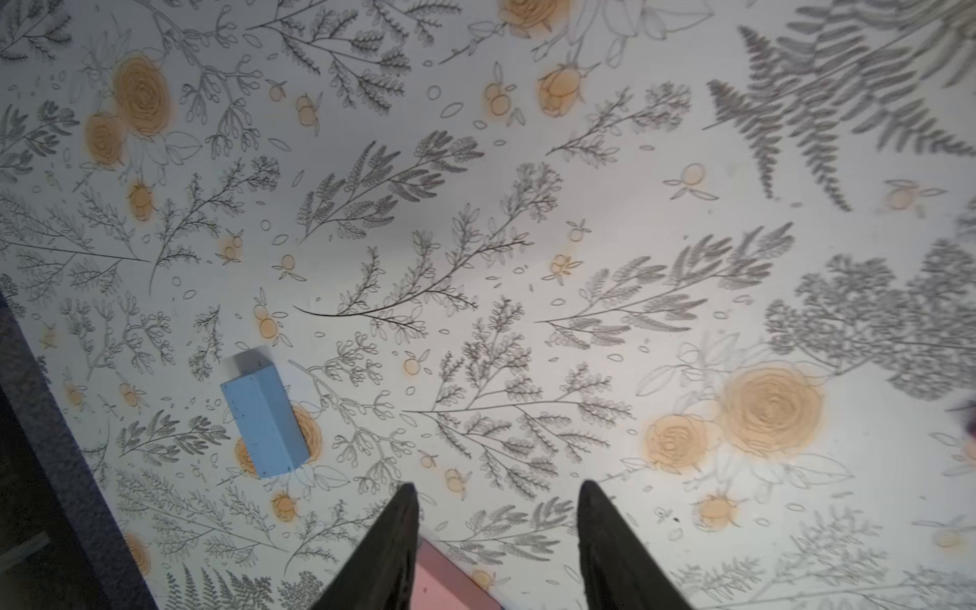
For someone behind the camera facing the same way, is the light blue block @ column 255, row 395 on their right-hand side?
no
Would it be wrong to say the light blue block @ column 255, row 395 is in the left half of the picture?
no
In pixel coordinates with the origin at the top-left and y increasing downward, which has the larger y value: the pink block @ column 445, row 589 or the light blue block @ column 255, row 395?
the pink block
